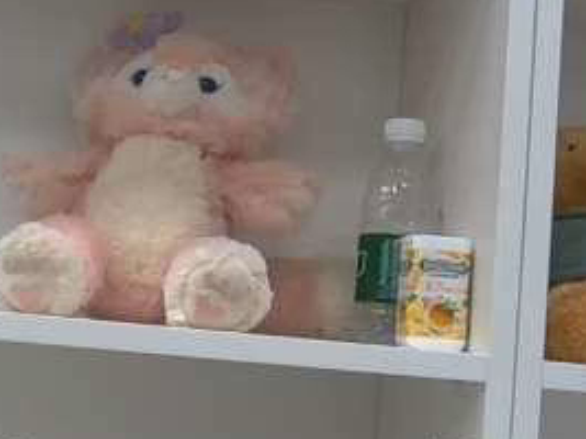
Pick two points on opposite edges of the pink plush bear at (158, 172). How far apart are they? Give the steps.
True span ~ 20.8 cm
Edges: (58, 156), (313, 197)
Span in the image = sqrt((313 - 58)**2 + (197 - 156)**2) = 258 px
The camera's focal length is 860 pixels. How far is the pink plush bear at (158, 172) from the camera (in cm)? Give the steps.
Depth = focal length * true span / span in the image = 860 * 20.8 / 258 = 69.3 cm
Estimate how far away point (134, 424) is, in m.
0.786
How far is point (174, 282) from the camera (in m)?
0.583
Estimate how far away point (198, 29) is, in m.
0.811
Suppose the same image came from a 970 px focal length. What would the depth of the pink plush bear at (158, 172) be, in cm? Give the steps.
Depth = focal length * true span / span in the image = 970 * 20.8 / 258 = 78.2 cm
